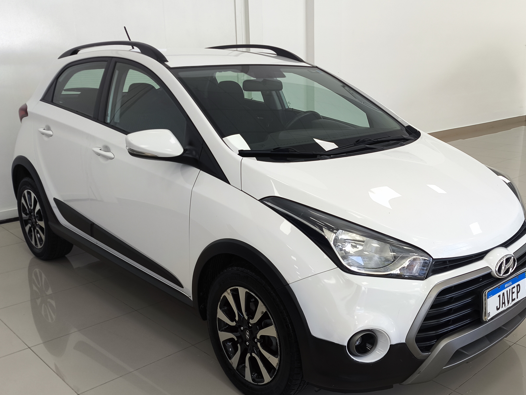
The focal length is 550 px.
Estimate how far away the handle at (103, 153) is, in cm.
297.4
